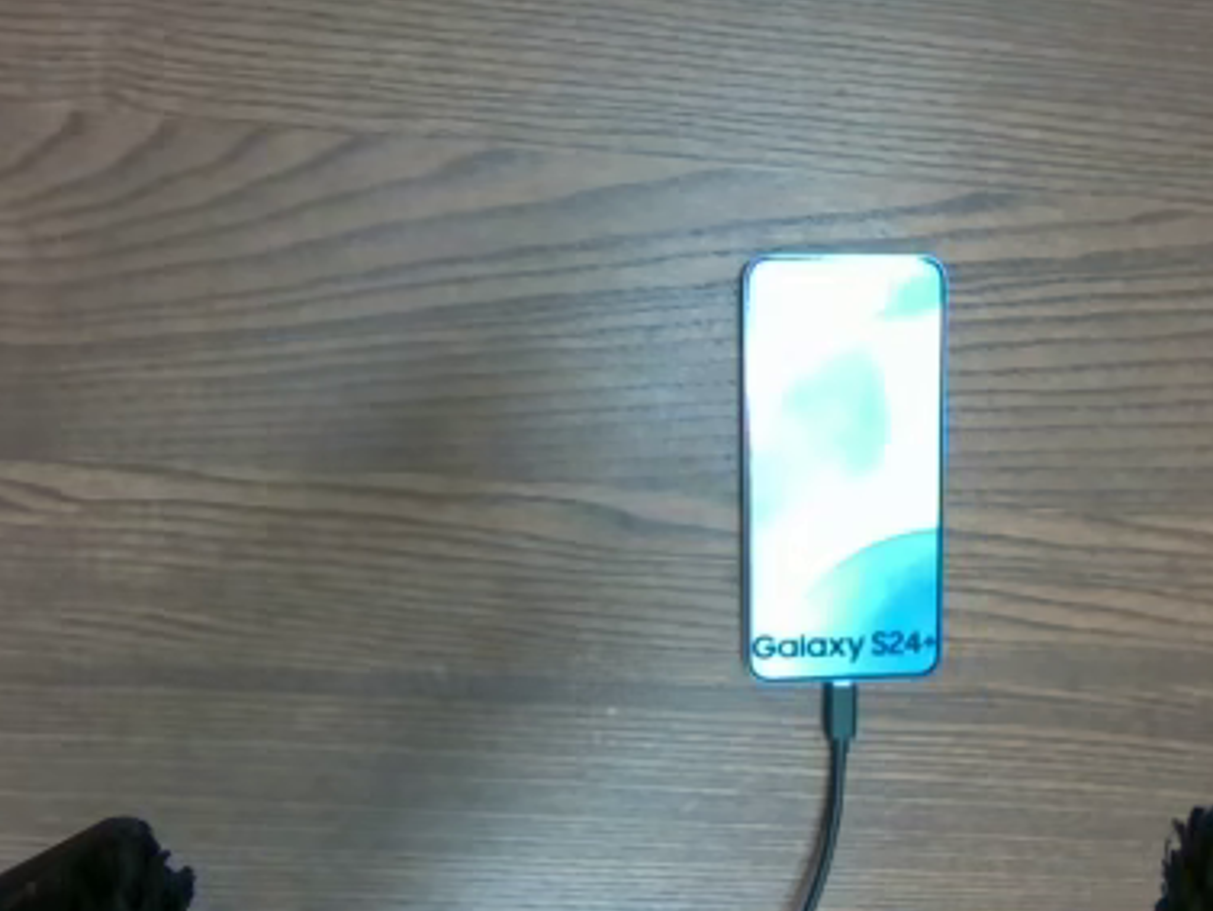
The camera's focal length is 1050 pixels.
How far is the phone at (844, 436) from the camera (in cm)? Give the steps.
Physical span: about 15.7 cm
Opposite edges: (844, 255), (844, 677)
Span in the image = 677 - 255 = 422 px
Distance from the camera = focal length * physical span / span in the image = 1050 * 15.7 / 422 = 39.1 cm
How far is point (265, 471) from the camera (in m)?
0.375
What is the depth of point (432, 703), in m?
0.389
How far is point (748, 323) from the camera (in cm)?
38.2
